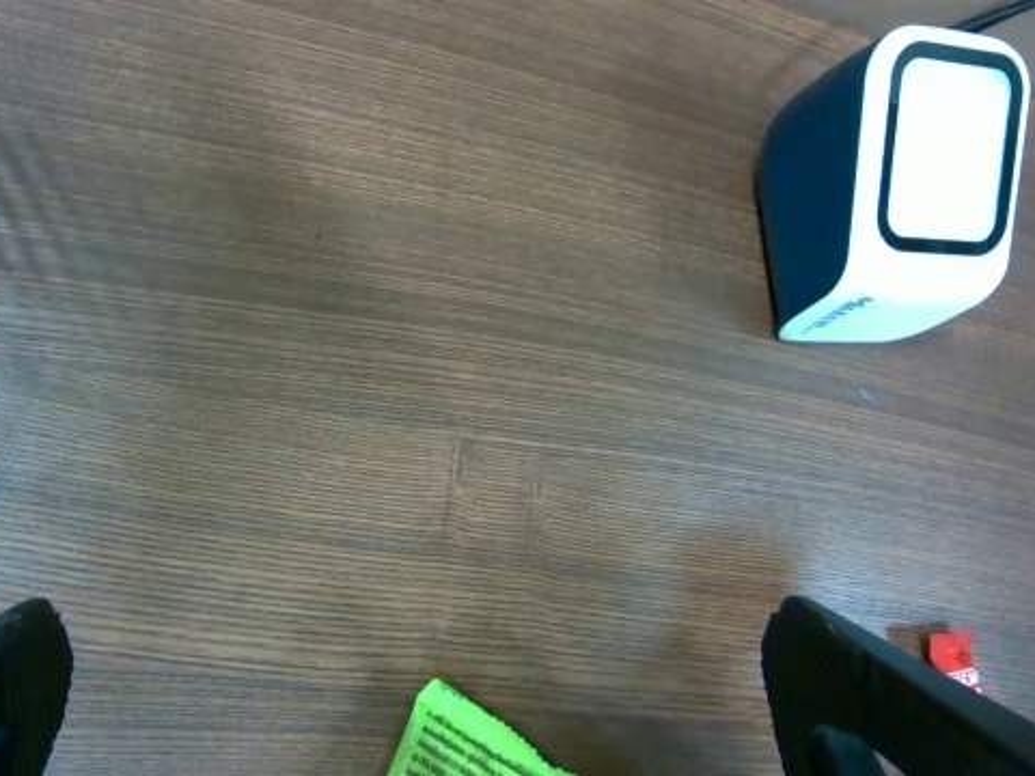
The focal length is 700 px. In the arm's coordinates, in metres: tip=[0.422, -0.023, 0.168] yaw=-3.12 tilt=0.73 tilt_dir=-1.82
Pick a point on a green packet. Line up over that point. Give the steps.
Green packet: pixel (458, 742)
Going straight down, the gripper lands at: (301, 588)
Error right in the image ~ 0.060 m
Error up in the image ~ -0.055 m
Image right, in the arm's axes = (cos(yaw), sin(yaw)) = (cos(-3.12), sin(-3.12)) = (-1.000, -0.022)
Image up, in the arm's axes = (-sin(yaw), cos(yaw)) = (0.022, -1.000)
Move = error right * image right + error up * image up = 0.060 * (-1.000, -0.022) + (-0.055) * (0.022, -1.000) = (-0.061, 0.054) m
New position = tip + move = (0.422, -0.023) + (-0.061, 0.054) = (0.361, 0.031) m
Length of the move = sqrt((-0.061)**2 + 0.054**2) = 0.081 m
Lined up already (within 0.02 m)? 0.081 >= 0.02, so no
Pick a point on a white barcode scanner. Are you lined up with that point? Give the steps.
White barcode scanner: pixel (889, 164)
Going straight down, the gripper lands at: (301, 588)
Error right in the image ~ 0.227 m
Error up in the image ~ 0.173 m
Image right, in the arm's axes = (cos(yaw), sin(yaw)) = (cos(-3.12), sin(-3.12)) = (-1.000, -0.022)
Image up, in the arm's axes = (-sin(yaw), cos(yaw)) = (0.022, -1.000)
Move = error right * image right + error up * image up = 0.227 * (-1.000, -0.022) + 0.173 * (0.022, -1.000) = (-0.223, -0.178) m
New position = tip + move = (0.422, -0.023) + (-0.223, -0.178) = (0.199, -0.201) m
Length of the move = sqrt((-0.223)**2 + (-0.178)**2) = 0.285 m
Lined up (within 0.02 m)? 0.285 >= 0.02, so no
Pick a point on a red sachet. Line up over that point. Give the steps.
Red sachet: pixel (951, 645)
Going straight down, the gripper lands at: (301, 588)
Error right in the image ~ 0.310 m
Error up in the image ~ -0.026 m
Image right, in the arm's axes = (cos(yaw), sin(yaw)) = (cos(-3.12), sin(-3.12)) = (-1.000, -0.022)
Image up, in the arm's axes = (-sin(yaw), cos(yaw)) = (0.022, -1.000)
Move = error right * image right + error up * image up = 0.310 * (-1.000, -0.022) + (-0.026) * (0.022, -1.000) = (-0.311, 0.019) m
New position = tip + move = (0.422, -0.023) + (-0.311, 0.019) = (0.111, -0.004) m
Length of the move = sqrt((-0.311)**2 + 0.019**2) = 0.312 m
Lined up already (within 0.02 m)? 0.312 >= 0.02, so no
